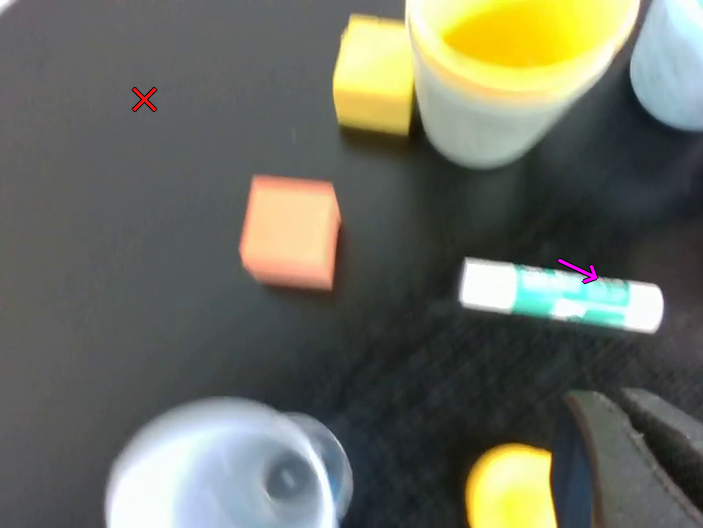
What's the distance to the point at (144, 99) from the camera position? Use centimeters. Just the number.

36.1

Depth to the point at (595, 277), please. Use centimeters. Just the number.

31.7

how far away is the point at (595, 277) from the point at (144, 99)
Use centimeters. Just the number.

24.9

